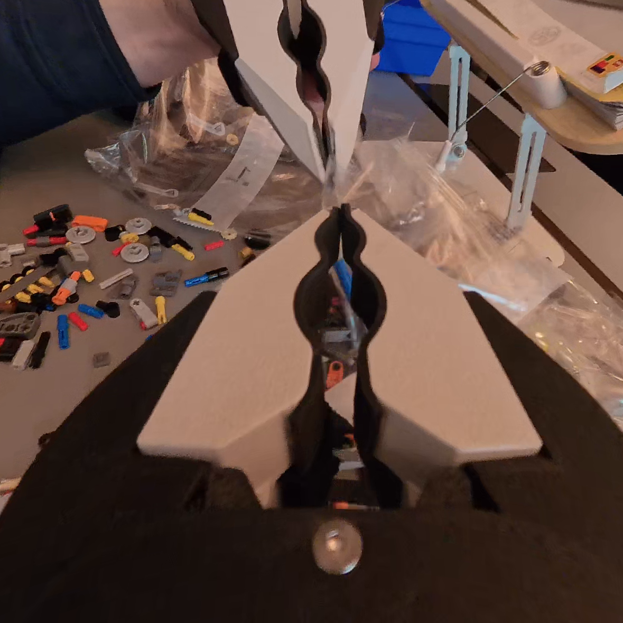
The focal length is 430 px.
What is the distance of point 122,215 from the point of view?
0.350m

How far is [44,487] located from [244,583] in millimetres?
33

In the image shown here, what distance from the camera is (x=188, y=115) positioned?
0.403 m

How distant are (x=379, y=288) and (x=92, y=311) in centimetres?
24.6

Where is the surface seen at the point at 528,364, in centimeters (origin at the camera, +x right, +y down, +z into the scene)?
(4.0, 0.9, 7.7)

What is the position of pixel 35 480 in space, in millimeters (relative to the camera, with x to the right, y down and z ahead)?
(-38, 22, 67)

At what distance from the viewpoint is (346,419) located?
0.232 metres

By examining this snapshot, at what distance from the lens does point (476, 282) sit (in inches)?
11.67

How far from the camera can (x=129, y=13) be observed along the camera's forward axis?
254 mm

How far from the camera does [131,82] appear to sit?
0.285 metres

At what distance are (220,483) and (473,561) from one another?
0.033 meters

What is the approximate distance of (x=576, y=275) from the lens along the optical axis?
15.54 inches

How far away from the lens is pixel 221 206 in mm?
367

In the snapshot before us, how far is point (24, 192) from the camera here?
347 mm

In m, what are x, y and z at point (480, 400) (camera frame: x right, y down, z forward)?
(0.029, 0.014, 0.072)
